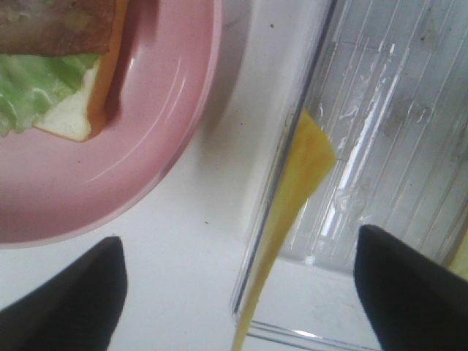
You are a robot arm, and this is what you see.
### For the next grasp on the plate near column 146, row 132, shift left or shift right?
left

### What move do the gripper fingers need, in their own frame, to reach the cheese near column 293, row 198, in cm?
right: 1.7; up: 2.5; back: 0.7

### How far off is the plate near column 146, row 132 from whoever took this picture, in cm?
16.9

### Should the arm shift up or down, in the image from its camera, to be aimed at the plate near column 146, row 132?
up

